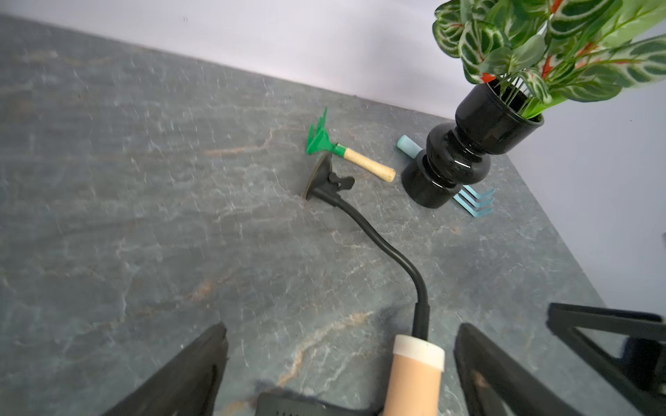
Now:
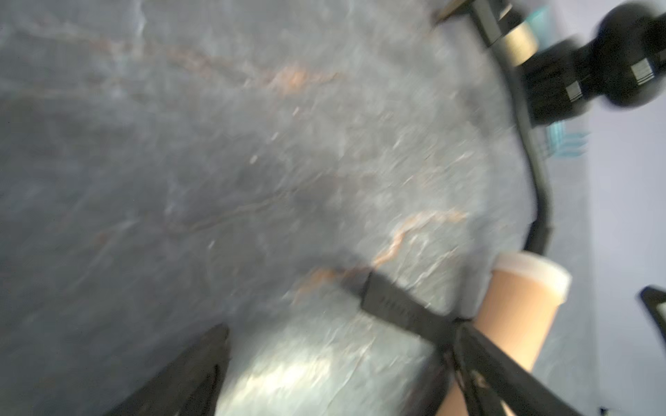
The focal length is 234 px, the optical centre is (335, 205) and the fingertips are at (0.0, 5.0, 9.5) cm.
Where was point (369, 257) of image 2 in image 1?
[274, 379]
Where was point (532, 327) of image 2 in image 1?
[418, 400]
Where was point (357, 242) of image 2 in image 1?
[262, 372]
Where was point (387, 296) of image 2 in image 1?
[281, 410]
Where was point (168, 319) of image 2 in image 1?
out of view
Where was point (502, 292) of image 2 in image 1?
[394, 374]
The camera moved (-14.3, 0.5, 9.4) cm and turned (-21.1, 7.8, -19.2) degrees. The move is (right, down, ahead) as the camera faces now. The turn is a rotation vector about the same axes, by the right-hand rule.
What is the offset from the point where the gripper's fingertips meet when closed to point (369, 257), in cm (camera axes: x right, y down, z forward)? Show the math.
Same point in image 1: (274, 379)
Lens distortion: small
With the camera's turn undone = (274, 379) rotated by (21.1, -7.8, 19.2) degrees = (216, 247)
Parallax in x = 216 - 369 = -153 px
Pixels from centre = 216 - 335 = -119 px
Depth = (focal length * move right - pixels from centre * move ahead) / parallax = (234 * (-14.3) - (-119) * 9.4) / (-153) = (-3346.2 - (-1118.6)) / (-153) = -2227.6 / (-153) = 14.6 cm
Right of the camera = (x - centre x) * depth / focal length = (369 - 335) * 14.6 / 234 = 2.1 cm
Down from the camera = (y - centre y) * depth / focal length = (257 - 205) * 14.6 / 234 = 3.2 cm
Offset = (right, down, depth) - fingertips = (2.1, 3.2, 14.6) - (0.0, 5.0, 9.5) = (2.1, -1.8, 5.1) cm
If I closed now, would that point be between the fingertips? no
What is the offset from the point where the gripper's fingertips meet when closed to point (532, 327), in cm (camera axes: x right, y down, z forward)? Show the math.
Same point in image 1: (418, 400)
Lens distortion: small
With the camera's turn undone = (418, 400) rotated by (21.1, -7.8, 19.2) degrees = (330, 290)
Parallax in x = 330 - 532 = -202 px
Pixels from centre = 330 - 335 = -5 px
Depth = (focal length * move right - pixels from centre * move ahead) / parallax = (234 * (-14.3) - (-5) * 9.4) / (-202) = (-3346.2 - (-47)) / (-202) = -3299.2 / (-202) = 16.3 cm
Right of the camera ≈ 13.7 cm
Down from the camera ≈ 8.0 cm
Offset = (right, down, depth) - fingertips = (13.7, 8.0, 16.3) - (0.0, 5.0, 9.5) = (13.7, 3.0, 6.8) cm
If I closed now, would that point be between the fingertips? no
